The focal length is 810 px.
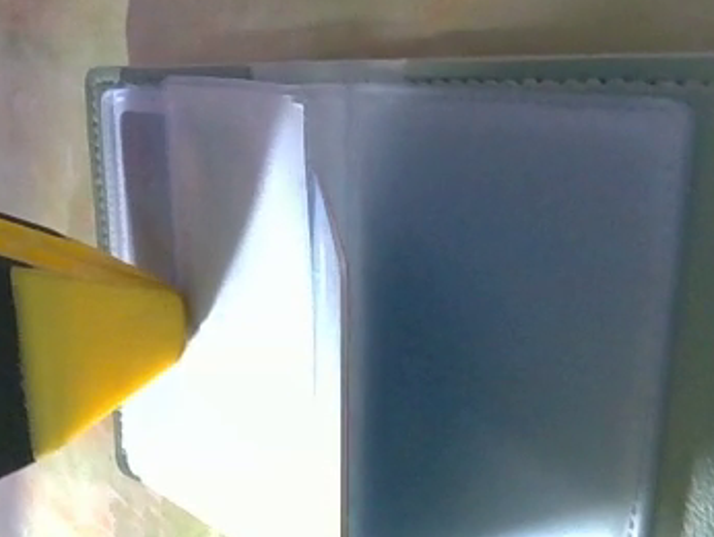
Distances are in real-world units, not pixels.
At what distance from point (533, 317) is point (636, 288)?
16mm

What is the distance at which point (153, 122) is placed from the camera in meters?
0.17

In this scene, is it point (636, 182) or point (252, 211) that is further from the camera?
point (252, 211)

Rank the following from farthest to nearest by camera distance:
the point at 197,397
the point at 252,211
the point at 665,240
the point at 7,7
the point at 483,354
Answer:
the point at 7,7 > the point at 197,397 > the point at 252,211 > the point at 483,354 > the point at 665,240

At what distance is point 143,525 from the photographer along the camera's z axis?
0.23 meters

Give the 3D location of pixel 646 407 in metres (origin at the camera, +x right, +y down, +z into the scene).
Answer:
(0.036, 0.017, 0.101)

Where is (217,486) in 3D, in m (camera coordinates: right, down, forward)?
(-0.031, 0.048, 0.173)

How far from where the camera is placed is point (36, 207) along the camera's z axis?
24.6 centimetres

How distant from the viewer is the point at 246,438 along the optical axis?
0.16 metres

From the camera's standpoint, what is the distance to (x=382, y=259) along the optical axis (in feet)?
0.43

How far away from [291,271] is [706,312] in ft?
0.23

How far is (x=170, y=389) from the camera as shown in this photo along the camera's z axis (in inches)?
7.03

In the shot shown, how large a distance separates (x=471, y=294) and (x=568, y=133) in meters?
0.03

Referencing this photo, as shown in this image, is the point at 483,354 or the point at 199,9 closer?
the point at 483,354

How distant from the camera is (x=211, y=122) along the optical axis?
151mm

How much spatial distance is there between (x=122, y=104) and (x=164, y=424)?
7.3cm

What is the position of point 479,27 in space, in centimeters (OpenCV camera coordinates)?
(1.7, -3.4, 11.6)

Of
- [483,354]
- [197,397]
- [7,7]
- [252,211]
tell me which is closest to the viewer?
[483,354]

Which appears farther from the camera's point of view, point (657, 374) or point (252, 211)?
point (252, 211)

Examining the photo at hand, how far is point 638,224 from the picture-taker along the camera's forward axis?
0.10 metres

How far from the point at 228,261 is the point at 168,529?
98 millimetres

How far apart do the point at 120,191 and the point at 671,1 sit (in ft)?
0.41

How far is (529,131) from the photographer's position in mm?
107
